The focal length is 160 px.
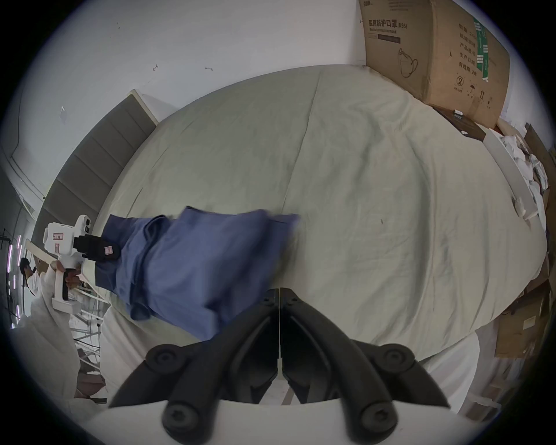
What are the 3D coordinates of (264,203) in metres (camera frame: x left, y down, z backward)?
(0.020, -0.027, -0.235)

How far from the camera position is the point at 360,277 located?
0.160 meters

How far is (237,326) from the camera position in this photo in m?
0.064

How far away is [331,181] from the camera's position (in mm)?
225

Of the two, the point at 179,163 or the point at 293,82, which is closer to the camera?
the point at 179,163

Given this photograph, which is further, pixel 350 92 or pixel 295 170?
pixel 350 92

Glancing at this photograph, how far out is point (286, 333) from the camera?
0.078 meters

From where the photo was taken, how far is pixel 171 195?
0.315 meters

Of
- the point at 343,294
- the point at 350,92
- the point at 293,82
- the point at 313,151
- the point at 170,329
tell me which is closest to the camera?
the point at 343,294

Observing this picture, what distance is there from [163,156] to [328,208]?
55.6 centimetres

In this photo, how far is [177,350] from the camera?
46mm

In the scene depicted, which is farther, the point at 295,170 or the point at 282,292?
the point at 295,170

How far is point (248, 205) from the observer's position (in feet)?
0.789

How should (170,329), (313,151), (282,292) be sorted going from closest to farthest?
(282,292) < (170,329) < (313,151)

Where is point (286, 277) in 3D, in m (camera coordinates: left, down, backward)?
(-0.009, 0.063, -0.181)

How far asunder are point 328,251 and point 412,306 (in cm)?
12.2

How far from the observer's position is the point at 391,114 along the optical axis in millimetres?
275

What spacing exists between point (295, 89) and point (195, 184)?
1.499 feet

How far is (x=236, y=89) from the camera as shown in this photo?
2.021 feet

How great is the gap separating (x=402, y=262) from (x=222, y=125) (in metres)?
0.522

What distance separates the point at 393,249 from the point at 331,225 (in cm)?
8.4

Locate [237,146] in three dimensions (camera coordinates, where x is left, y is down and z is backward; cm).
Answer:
(8.8, -16.5, -32.7)

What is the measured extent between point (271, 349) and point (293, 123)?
0.380 m
